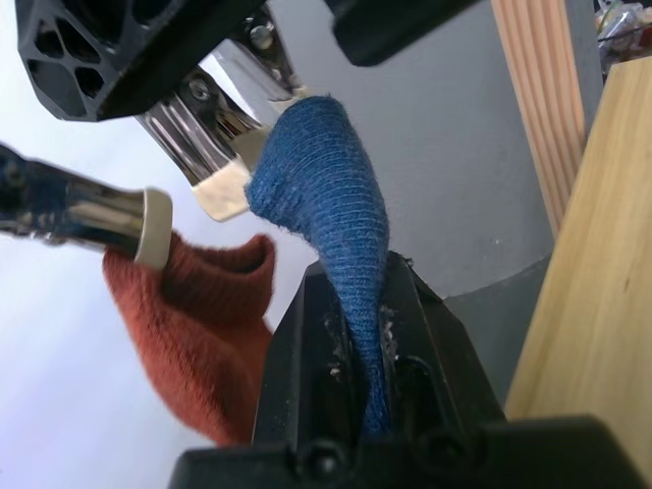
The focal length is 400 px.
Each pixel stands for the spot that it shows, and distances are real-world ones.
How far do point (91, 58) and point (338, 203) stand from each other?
0.191ft

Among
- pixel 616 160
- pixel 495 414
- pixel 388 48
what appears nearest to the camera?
pixel 495 414

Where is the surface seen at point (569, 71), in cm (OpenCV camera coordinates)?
(18.1, -12.7, 29.7)

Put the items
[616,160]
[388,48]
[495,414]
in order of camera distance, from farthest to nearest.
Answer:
[616,160] → [388,48] → [495,414]

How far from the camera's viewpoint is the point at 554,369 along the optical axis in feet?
0.656

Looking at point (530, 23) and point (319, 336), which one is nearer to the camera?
point (319, 336)

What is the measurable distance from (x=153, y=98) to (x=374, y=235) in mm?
61

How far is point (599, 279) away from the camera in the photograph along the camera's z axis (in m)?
0.218

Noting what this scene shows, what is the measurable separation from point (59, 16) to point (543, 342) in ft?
0.774

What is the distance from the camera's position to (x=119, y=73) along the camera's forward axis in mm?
79

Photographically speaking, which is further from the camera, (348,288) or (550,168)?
(550,168)

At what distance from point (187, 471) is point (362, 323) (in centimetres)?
3.5

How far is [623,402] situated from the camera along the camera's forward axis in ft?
0.579

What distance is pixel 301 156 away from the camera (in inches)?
3.21

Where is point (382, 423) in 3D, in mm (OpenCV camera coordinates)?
(9, 30, 65)

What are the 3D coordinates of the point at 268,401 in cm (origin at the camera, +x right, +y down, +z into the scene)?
(-0.9, 2.6, 6.4)

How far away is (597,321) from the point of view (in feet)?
0.670

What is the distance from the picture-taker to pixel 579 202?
26.2cm

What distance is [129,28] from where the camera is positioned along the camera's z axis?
0.072 m

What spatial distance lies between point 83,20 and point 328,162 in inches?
2.07

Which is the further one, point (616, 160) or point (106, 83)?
point (616, 160)

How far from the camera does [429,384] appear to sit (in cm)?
6.1

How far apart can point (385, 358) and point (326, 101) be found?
0.181 ft
